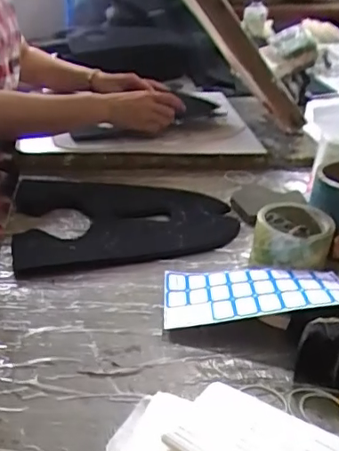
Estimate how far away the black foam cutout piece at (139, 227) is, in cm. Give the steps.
Edges: (12, 237), (236, 235)
True size: about 33.6 cm
Size in the image = sqrt((236 - 12)^2 + (237 - 235)^2) = 224 px
Focal length: about 530 px
Depth = focal length * true size / size in the image = 530 * 33.6 / 224 = 79.5 cm
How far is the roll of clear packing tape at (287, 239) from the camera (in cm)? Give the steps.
Edges: (253, 235), (334, 235)
True size: about 10.5 cm
Size in the image = 334 - 253 = 81 px
Depth = focal length * true size / size in the image = 530 * 10.5 / 81 = 68.7 cm
